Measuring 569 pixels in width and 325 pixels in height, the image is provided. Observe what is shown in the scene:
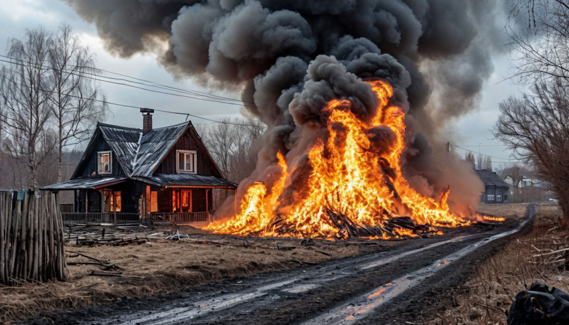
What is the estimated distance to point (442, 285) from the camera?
980 cm

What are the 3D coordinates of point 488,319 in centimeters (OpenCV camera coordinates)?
(301, 233, 666)

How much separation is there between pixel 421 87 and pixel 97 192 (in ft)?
82.7

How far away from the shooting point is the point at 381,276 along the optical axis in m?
11.1

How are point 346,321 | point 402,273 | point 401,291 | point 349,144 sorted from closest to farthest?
point 346,321, point 401,291, point 402,273, point 349,144

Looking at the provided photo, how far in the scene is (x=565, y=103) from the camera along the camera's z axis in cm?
1655

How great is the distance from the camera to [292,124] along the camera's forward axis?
28.7 m

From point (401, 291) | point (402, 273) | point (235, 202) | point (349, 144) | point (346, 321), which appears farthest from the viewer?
point (235, 202)

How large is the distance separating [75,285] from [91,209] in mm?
27223

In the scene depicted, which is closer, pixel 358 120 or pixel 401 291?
pixel 401 291

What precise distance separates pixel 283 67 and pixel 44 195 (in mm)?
20871

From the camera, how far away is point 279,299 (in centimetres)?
864

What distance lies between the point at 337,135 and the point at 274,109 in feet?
24.0

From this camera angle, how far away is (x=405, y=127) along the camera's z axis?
2977 centimetres

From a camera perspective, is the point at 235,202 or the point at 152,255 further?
the point at 235,202

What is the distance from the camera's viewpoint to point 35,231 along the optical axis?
8.79 m

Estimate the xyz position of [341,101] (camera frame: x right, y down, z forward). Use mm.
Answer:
(3151, -3412, 25109)

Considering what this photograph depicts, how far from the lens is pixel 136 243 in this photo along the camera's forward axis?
56.4 ft

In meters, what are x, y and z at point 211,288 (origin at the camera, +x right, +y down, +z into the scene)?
(-1.61, 2.77, 9.88)

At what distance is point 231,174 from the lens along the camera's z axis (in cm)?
5966

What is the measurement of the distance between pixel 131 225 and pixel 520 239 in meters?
21.5

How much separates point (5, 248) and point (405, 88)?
25.0 metres

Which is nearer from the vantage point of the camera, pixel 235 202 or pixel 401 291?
pixel 401 291
